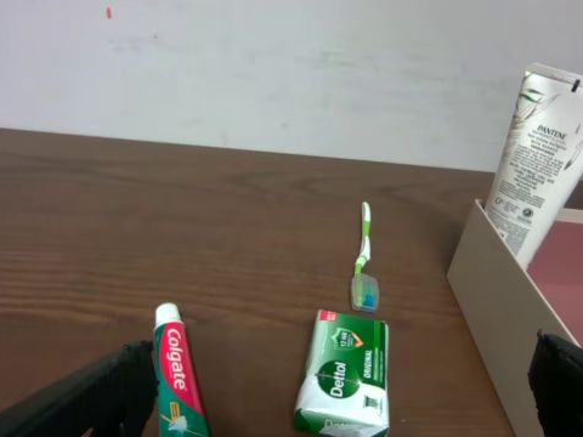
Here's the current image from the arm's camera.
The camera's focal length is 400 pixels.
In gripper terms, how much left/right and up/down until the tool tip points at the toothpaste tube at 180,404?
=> Left 0.093m, then down 0.131m
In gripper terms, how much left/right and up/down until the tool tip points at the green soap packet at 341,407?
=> Right 0.004m, then down 0.134m
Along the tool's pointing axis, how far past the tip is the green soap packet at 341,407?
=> ~0.092m
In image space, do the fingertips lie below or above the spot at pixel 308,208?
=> Below
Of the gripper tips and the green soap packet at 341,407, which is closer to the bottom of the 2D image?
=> The green soap packet at 341,407
